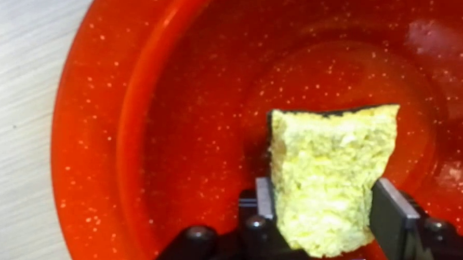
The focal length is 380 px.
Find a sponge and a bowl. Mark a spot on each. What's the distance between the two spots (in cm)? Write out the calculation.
Sponge: pixel (334, 155), depth ≈ 15.3 cm
Bowl: pixel (202, 129), depth ≈ 17.0 cm
Offset across the image ≈ 5.7 cm
Depth offset = 17.0 − 15.3 = 1.7 cm
Distance = √(offset across the image² + depth offset²) = √(5.7² + 1.7²) = 5.9 cm
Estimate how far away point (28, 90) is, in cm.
17.5
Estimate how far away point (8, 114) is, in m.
0.18
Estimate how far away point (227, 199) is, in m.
0.18
